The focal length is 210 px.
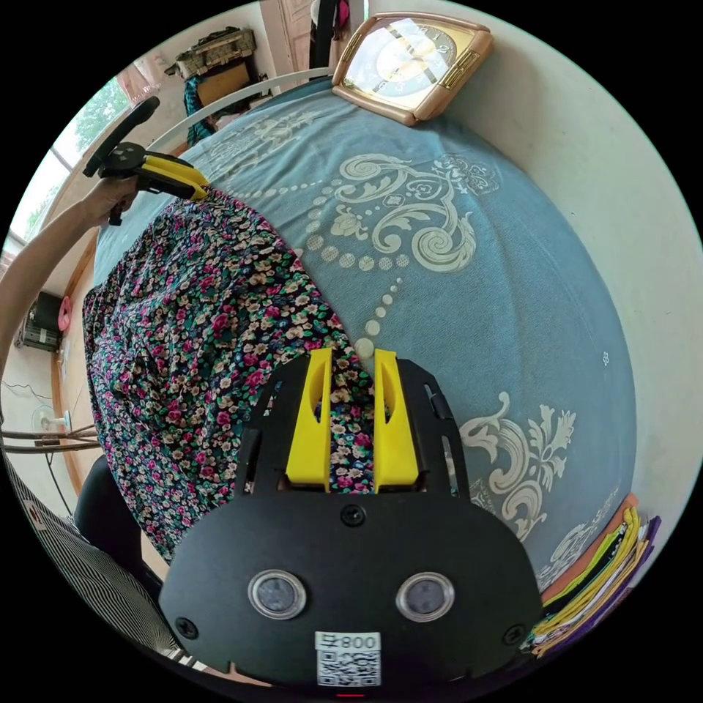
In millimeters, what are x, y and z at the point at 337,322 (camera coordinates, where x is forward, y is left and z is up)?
(169, 14, 30)

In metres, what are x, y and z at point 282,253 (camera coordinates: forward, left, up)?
(0.178, 0.070, 0.101)

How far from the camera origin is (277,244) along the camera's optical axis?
0.18 metres

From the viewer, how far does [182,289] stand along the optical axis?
0.541ft

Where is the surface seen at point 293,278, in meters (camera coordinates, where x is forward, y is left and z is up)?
(0.176, 0.056, 0.073)

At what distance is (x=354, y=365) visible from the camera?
0.16 m

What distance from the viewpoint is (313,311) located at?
17.1cm

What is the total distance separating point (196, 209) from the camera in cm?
18.2

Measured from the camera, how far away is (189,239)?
17.8 centimetres

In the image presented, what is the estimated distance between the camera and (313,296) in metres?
0.17

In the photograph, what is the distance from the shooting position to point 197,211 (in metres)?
0.18

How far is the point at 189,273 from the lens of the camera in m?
0.17
